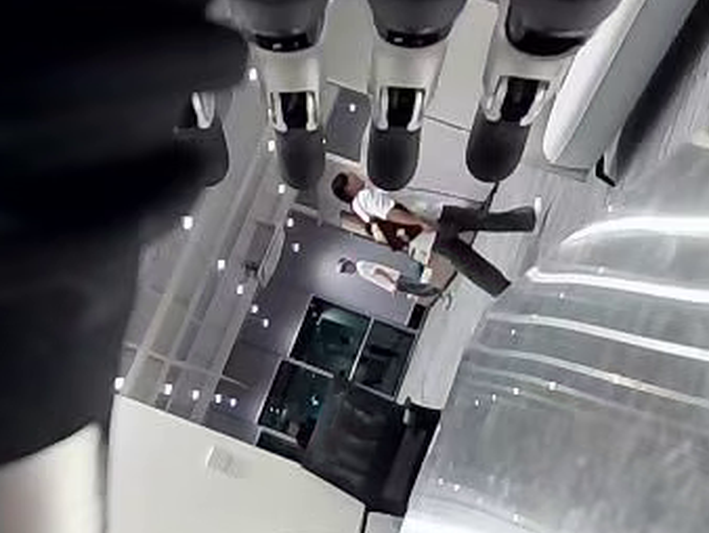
Query: So is the point at (x=97, y=466) further from the camera than 100 mm, would you say?
A. Yes
B. No
Result: B
Query: Estimate the real-world distance between the point at (x=651, y=259) and the point at (x=3, y=523).
A. 319 mm
B. 203 mm
C. 129 mm
Result: A
Query: Please tell me the depth of the point at (x=542, y=36) as seen from the camera.
A. 55 mm
B. 85 mm
C. 132 mm
D. 203 mm
Result: C
Query: I'm checking: the point at (x=3, y=523) further than 120 mm from the camera?
A. No
B. Yes
Result: A
Query: How far is the point at (x=99, y=468) from where the picture was taken?
A. 139 mm
B. 36 mm
C. 273 mm
D. 71 mm
Result: D
